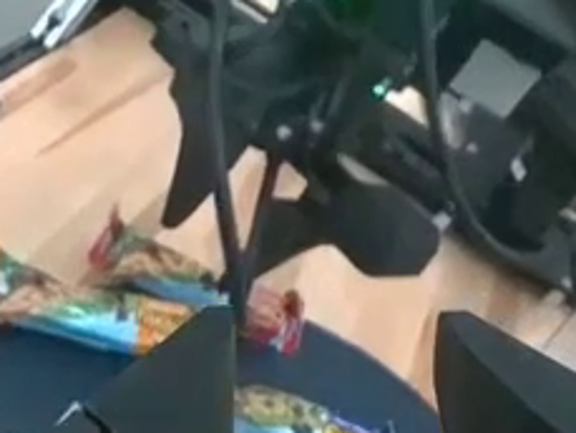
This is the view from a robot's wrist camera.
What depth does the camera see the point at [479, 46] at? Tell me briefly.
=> Roughly 1.020 m.
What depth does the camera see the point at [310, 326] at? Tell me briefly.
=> Roughly 0.507 m.
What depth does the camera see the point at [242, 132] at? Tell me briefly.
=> Roughly 0.373 m.
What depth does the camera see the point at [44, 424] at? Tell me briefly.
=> Roughly 0.368 m.
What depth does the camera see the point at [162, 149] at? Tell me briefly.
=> Roughly 0.565 m.
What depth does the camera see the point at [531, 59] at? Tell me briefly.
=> Roughly 1.027 m.
